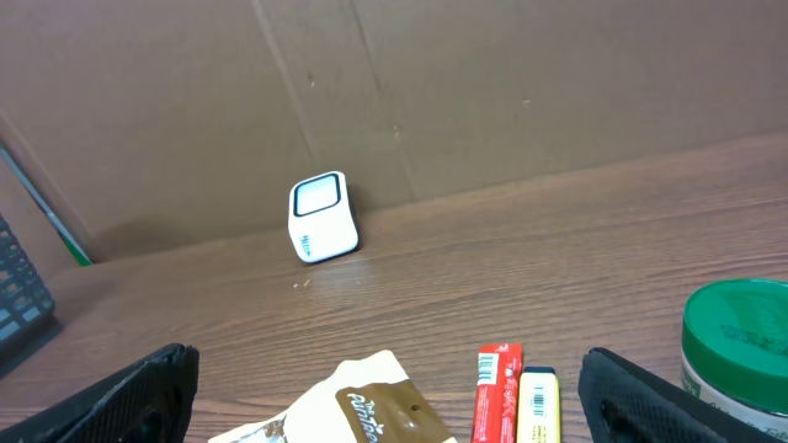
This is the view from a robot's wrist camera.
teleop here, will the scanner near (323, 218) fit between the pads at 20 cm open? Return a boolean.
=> True
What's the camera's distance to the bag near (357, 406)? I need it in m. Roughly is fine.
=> Approx. 0.29 m
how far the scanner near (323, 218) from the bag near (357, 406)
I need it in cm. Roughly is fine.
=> Approx. 29 cm
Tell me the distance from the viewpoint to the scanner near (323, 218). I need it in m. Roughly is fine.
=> Approx. 0.54 m
